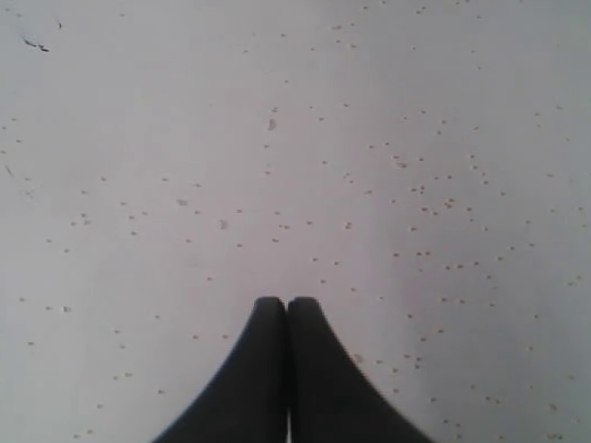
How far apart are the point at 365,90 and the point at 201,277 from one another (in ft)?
0.44

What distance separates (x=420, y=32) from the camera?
0.31m

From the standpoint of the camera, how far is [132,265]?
0.27 m

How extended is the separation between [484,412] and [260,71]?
0.20 metres

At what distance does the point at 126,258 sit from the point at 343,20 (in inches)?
6.87

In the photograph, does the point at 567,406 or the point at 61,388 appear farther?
the point at 567,406

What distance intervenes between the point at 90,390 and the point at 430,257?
0.17 metres

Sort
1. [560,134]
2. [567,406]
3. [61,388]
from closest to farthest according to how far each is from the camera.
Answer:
[61,388]
[567,406]
[560,134]

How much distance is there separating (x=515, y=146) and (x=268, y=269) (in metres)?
0.15

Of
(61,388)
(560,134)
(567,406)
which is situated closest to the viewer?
(61,388)

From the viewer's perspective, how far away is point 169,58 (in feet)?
0.97

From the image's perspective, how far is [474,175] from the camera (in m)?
0.30

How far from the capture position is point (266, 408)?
0.253 ft

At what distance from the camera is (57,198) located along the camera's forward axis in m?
0.27

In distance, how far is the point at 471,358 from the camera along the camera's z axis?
0.28m

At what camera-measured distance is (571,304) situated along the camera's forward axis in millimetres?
288

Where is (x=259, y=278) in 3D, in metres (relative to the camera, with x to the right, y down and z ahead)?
(-0.018, 0.028, 0.275)

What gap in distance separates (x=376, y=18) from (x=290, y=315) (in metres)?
0.25

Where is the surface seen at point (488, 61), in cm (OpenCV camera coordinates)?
(10.8, -8.9, 31.3)

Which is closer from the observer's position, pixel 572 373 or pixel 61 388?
pixel 61 388

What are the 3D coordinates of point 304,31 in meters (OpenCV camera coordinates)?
(0.005, -0.106, 0.306)

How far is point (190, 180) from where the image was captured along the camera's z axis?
28.1 centimetres
